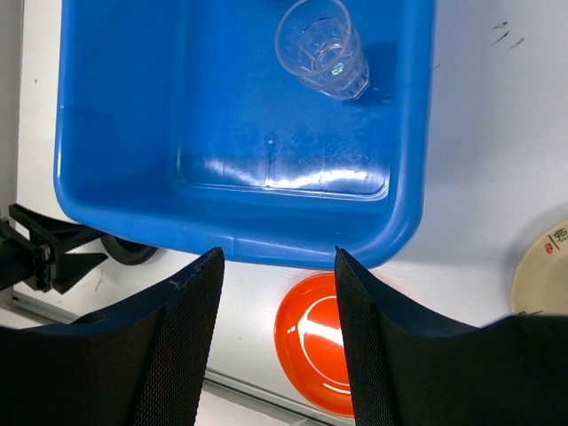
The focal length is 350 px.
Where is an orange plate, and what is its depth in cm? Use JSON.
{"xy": [311, 350], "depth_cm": 38.7}
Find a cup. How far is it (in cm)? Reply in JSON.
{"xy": [322, 45], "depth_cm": 31.6}
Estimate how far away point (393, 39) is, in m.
0.346
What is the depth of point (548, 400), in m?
0.030
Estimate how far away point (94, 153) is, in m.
0.388
